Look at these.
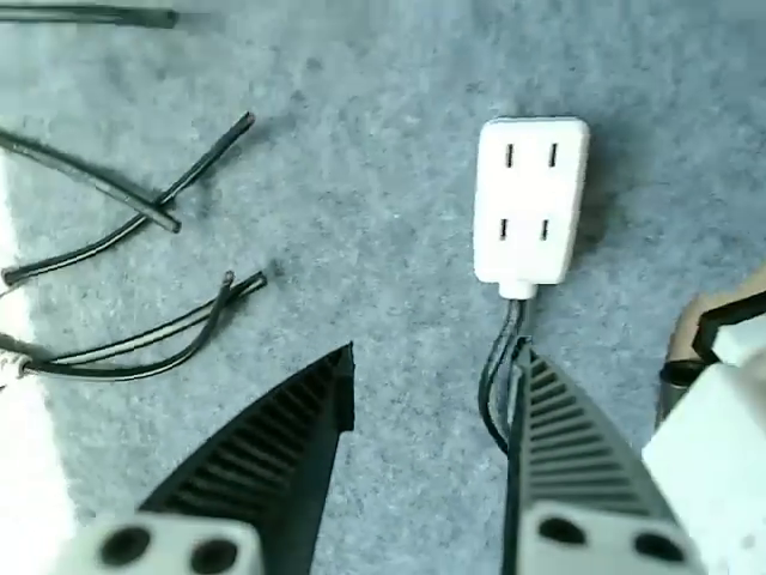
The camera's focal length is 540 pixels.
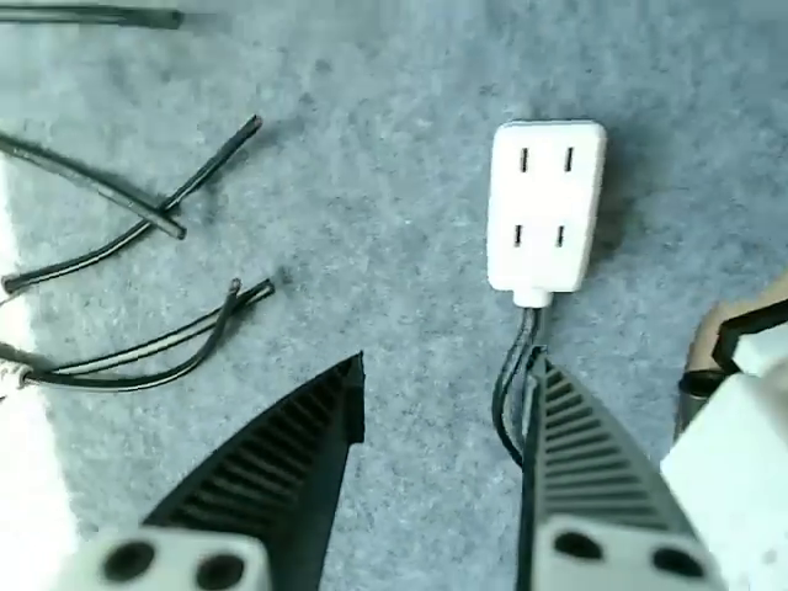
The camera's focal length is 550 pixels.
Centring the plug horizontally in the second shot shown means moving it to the left.
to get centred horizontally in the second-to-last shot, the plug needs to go left.
